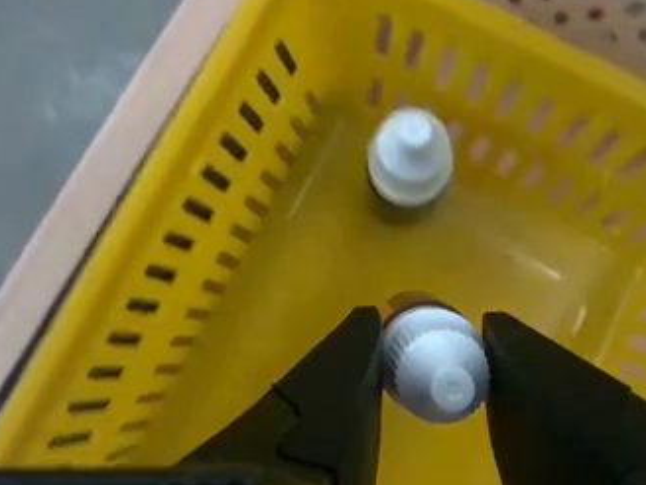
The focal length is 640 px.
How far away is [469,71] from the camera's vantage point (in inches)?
4.82

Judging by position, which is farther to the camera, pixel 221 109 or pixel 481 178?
pixel 481 178

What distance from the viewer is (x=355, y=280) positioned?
0.158m

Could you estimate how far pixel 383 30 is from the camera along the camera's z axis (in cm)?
12.6

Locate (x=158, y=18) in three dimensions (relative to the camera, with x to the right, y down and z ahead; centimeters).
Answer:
(-27.0, -37.1, 107.0)

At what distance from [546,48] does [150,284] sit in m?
0.084

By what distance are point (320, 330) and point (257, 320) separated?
0.016 metres

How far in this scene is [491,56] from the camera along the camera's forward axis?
114 mm

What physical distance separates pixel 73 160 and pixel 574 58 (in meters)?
1.059

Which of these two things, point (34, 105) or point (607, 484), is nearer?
point (607, 484)

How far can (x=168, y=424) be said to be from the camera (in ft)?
0.514

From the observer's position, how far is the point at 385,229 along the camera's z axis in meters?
0.159

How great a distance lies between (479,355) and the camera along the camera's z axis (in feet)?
0.311

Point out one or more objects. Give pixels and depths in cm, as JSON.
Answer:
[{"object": "small white-capped bottle", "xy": [432, 363], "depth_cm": 9.3}]

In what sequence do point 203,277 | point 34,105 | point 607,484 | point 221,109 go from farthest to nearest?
point 34,105 → point 203,277 → point 221,109 → point 607,484

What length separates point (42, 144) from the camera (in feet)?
3.510

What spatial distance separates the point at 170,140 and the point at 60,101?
3.493 feet

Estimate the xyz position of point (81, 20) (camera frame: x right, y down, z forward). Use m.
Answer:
(-0.399, -0.370, 1.083)
